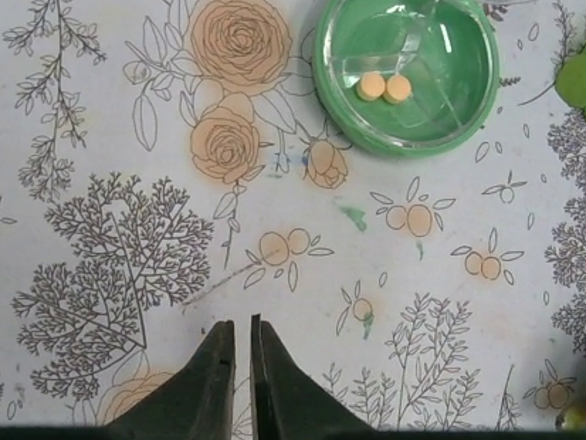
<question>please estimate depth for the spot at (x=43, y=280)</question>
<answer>Roughly 185 millimeters from the viewpoint.</answer>
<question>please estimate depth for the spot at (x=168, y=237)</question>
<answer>Roughly 199 millimeters from the viewpoint.</answer>
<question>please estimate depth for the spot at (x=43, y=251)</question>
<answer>Roughly 187 millimeters from the viewpoint.</answer>
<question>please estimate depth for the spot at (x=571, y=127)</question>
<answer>Roughly 252 millimeters from the viewpoint.</answer>
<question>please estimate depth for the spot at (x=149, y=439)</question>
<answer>Roughly 70 millimeters from the viewpoint.</answer>
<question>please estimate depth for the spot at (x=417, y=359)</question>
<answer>Roughly 220 millimeters from the viewpoint.</answer>
